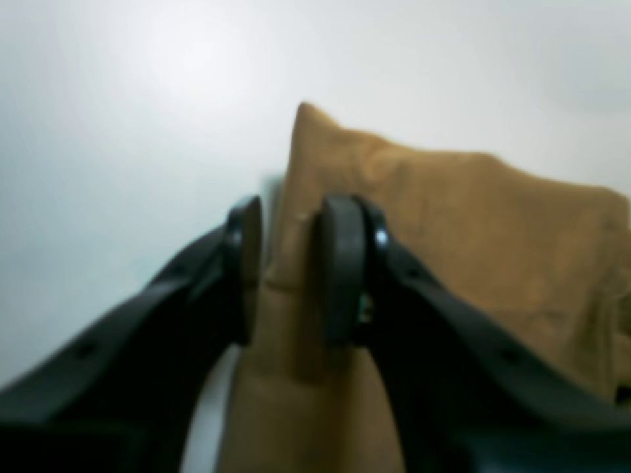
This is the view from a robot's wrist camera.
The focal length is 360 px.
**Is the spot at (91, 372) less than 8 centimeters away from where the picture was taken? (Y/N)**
Y

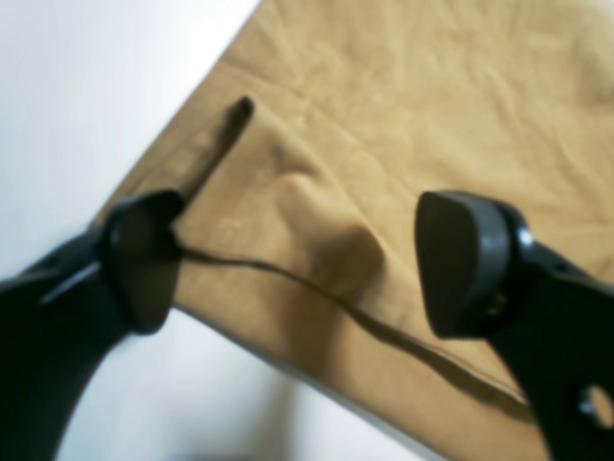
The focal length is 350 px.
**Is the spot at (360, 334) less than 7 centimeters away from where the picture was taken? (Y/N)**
N

